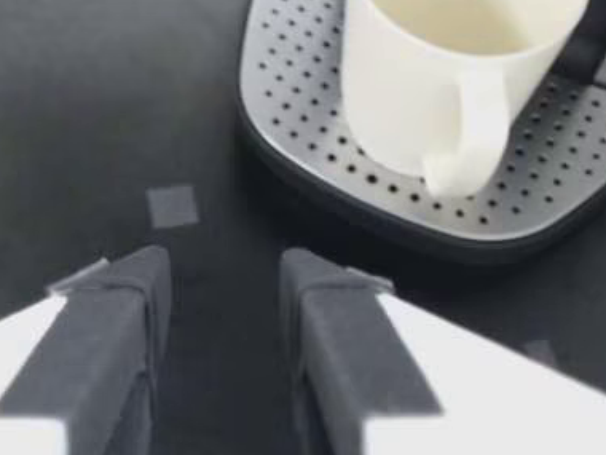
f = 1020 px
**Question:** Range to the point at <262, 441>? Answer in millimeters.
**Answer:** 381 mm.

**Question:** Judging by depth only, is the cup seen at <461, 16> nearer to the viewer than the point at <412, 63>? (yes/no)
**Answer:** No.

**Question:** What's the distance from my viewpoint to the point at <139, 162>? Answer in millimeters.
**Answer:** 437 mm.

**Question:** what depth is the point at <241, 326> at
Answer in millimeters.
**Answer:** 404 mm.

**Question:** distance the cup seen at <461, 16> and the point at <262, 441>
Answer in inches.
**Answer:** 7.2 in.

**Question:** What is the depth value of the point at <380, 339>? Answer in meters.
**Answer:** 0.086 m.

